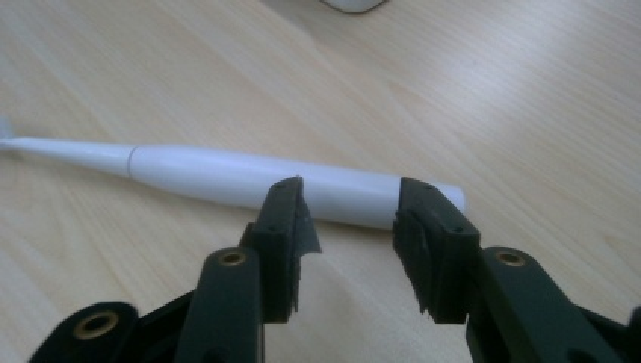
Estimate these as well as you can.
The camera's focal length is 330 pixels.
The distance between the lens and pixel 566,277 is 162 mm.
In camera coordinates, pixel 514,38 has a depth of 256 mm.
From the white electric toothbrush at 227,176 to pixel 566,277 it is 172 mm.
